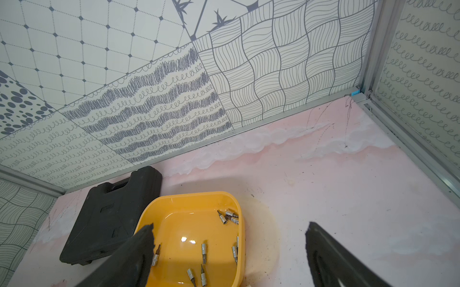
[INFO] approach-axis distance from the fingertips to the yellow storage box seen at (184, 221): 205 millimeters
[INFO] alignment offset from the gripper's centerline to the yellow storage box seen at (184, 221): left 108 millimeters, then down 252 millimeters
